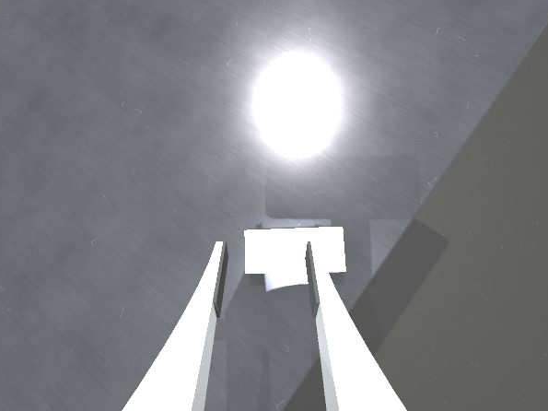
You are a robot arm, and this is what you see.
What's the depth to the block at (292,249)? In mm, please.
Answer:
234 mm.
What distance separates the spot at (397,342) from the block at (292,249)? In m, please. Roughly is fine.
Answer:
0.89 m.
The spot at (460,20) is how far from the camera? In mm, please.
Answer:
271 mm.
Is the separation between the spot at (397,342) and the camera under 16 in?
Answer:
No.
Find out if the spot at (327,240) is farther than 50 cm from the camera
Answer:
No.
